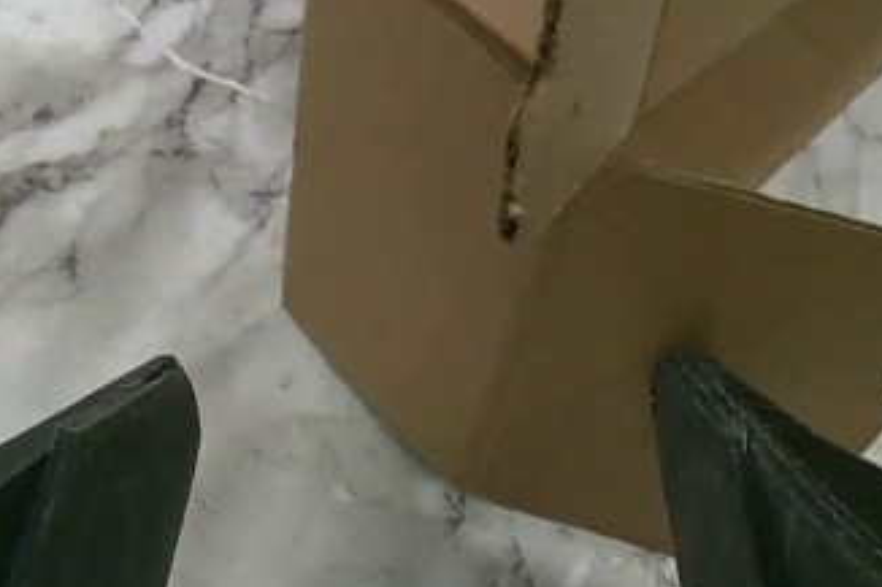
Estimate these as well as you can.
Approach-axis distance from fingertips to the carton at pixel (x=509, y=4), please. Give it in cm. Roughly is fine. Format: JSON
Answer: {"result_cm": 3}
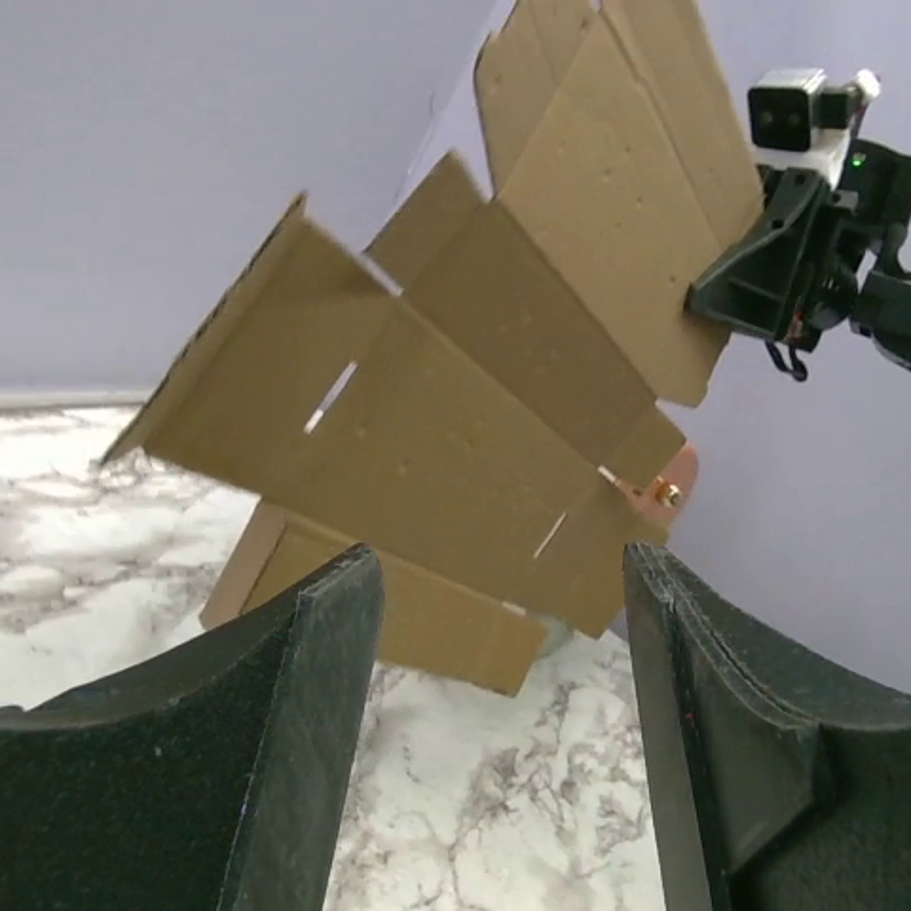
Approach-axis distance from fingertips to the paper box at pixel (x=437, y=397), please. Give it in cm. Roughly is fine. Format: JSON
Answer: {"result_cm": 13}
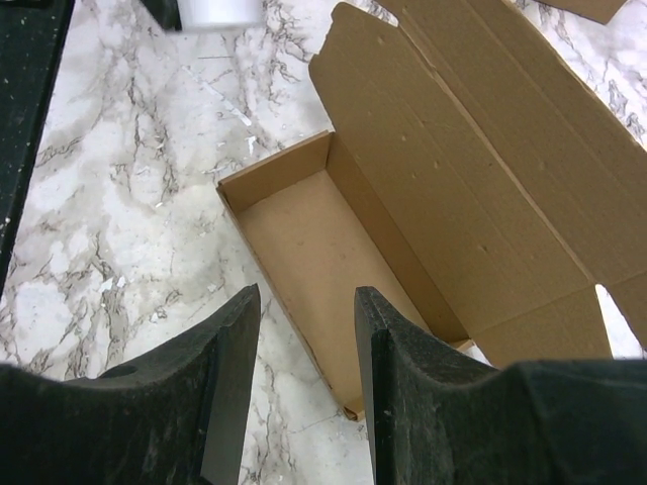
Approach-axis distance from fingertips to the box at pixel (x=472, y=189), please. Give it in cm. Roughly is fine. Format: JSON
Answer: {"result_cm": 8}
